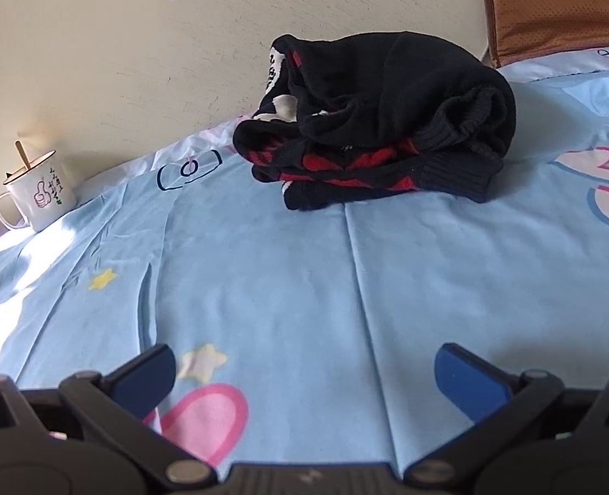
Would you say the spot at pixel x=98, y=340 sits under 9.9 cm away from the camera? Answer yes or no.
no
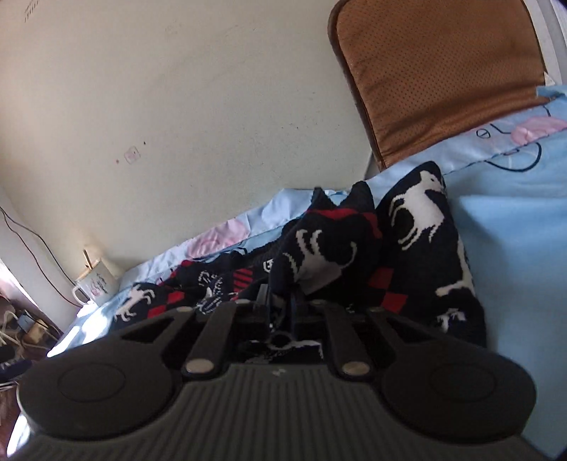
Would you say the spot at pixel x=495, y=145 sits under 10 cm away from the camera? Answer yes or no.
no
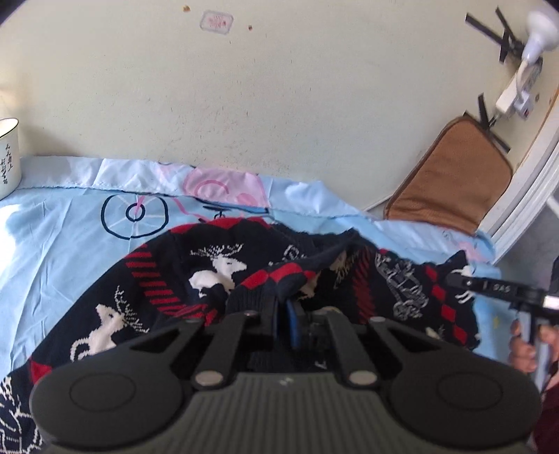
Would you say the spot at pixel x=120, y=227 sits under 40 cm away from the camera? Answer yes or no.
yes
